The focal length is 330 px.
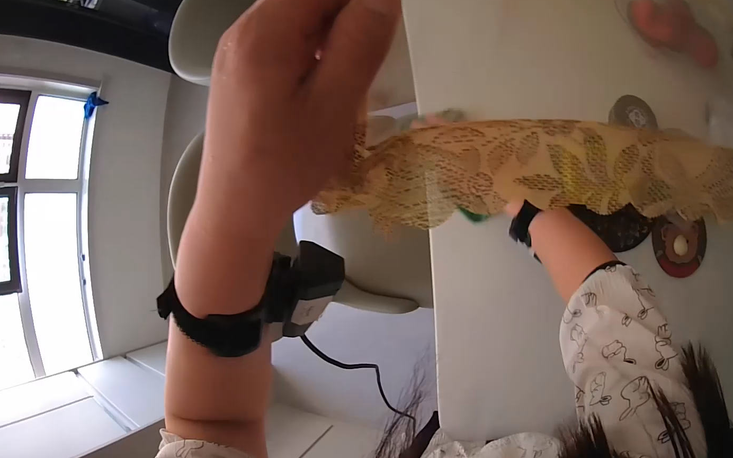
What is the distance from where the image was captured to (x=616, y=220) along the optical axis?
0.36 m

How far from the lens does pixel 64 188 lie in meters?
1.36

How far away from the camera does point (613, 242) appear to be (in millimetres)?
360

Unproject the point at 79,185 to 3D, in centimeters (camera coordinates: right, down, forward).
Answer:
(-162.9, -30.6, 130.7)

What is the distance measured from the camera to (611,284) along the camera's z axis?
0.704 feet

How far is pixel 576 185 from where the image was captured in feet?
0.36

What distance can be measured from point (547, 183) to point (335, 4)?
0.10 m

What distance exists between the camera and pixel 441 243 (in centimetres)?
45.9

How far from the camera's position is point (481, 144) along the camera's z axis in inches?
4.54

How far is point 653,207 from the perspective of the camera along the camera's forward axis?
3.95 inches

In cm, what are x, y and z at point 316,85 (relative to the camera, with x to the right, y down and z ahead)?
(-1.5, -4.6, 9.5)

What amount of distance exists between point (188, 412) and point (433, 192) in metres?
0.22

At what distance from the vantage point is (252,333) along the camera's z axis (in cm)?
16.8

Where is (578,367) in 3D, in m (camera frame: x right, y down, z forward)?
(0.171, 0.105, 0.201)
